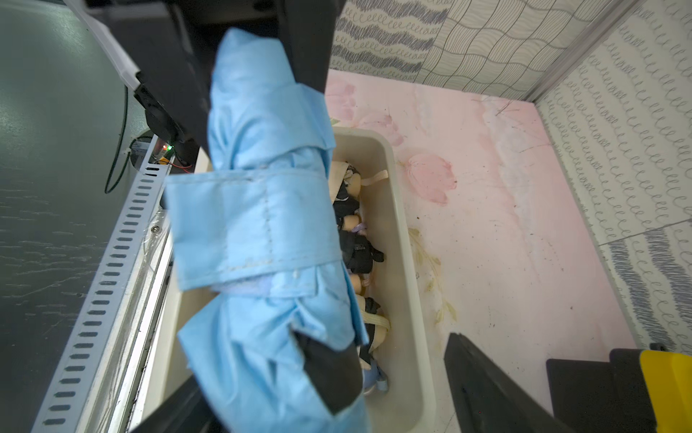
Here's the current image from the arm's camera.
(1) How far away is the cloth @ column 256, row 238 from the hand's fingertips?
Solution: The cloth @ column 256, row 238 is 5.5 cm away.
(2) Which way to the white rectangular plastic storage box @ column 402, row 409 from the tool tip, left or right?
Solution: Right, that's it.
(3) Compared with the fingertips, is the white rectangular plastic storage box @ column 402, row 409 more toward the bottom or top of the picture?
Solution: The white rectangular plastic storage box @ column 402, row 409 is nearer the bottom of the picture than the fingertips.
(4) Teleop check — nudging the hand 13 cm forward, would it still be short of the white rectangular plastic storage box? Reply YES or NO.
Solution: NO.
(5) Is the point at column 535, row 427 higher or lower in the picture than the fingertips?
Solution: In the picture, the point at column 535, row 427 appears lower than the fingertips.
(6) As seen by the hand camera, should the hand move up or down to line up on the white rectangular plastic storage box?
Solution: The gripper should go down.
